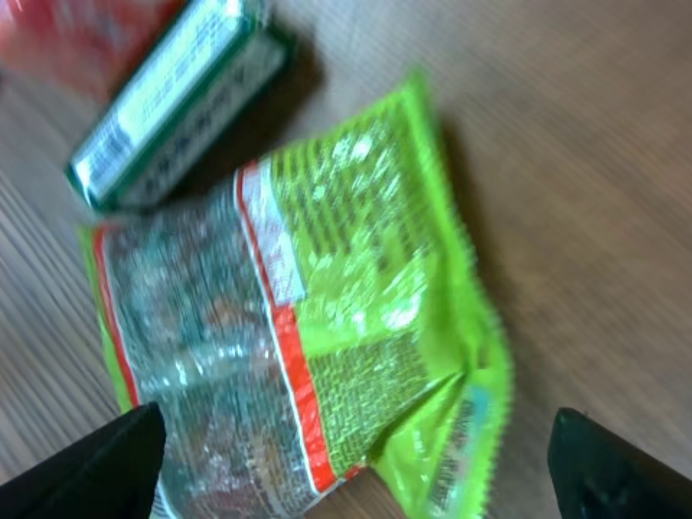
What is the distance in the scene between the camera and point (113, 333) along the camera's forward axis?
0.610 ft

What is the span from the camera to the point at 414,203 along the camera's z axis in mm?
148

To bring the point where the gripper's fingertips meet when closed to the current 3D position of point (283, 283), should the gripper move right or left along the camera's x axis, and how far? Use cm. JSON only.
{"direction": "left", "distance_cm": 2.3}

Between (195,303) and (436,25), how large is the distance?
5.09 inches

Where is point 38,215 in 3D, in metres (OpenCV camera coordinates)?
(-0.148, -0.021, 0.226)

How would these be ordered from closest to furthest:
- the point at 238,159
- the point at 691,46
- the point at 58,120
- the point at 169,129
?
1. the point at 691,46
2. the point at 169,129
3. the point at 238,159
4. the point at 58,120

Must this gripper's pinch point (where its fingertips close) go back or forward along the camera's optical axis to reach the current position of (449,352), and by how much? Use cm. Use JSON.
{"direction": "forward", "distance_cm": 4.7}

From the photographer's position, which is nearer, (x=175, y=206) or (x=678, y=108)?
(x=678, y=108)

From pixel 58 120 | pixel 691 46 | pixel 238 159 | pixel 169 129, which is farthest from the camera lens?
pixel 58 120

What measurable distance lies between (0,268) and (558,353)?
26.1 cm

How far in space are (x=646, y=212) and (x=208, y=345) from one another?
152mm

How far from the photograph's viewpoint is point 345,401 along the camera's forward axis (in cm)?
15.2

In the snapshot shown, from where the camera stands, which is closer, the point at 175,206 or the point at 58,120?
the point at 175,206

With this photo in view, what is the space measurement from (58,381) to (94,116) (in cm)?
12.8

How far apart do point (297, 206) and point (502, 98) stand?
0.252ft

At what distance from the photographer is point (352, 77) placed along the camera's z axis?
170mm

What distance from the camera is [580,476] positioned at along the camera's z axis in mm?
81

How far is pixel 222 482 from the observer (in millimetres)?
169

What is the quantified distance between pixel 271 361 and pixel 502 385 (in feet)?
0.250

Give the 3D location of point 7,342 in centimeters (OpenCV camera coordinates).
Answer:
(-17.2, 4.2, 24.0)

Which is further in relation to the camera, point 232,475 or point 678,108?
point 232,475

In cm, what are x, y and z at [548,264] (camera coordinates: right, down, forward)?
(6.7, 0.2, 15.2)

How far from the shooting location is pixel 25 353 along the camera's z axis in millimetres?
237

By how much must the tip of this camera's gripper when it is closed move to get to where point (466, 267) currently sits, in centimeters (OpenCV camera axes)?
(3.5, -3.2, 4.6)

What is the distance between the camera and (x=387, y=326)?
0.148m

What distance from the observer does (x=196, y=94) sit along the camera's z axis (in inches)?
6.25

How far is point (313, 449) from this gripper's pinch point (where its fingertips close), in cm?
6.8
